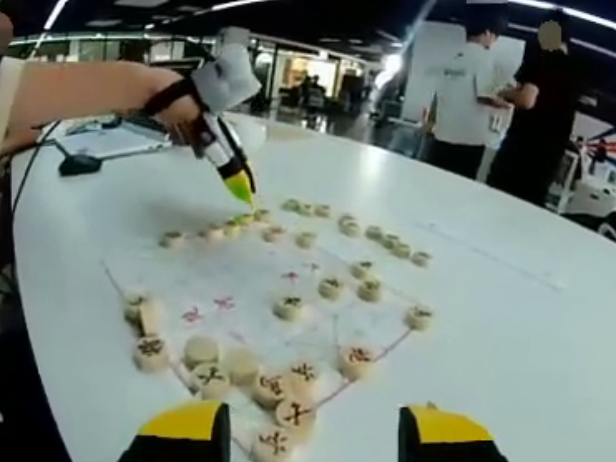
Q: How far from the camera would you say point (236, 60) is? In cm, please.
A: Somewhere near 37.2 centimetres.
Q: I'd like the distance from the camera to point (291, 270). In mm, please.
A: Around 391 millimetres.
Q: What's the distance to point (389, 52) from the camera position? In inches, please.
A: Point (389, 52) sits about 182.6 inches away.
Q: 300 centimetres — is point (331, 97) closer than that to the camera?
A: No.
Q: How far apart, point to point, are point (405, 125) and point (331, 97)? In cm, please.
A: Close to 151.6 centimetres.
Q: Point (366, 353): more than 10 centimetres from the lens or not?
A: Yes.
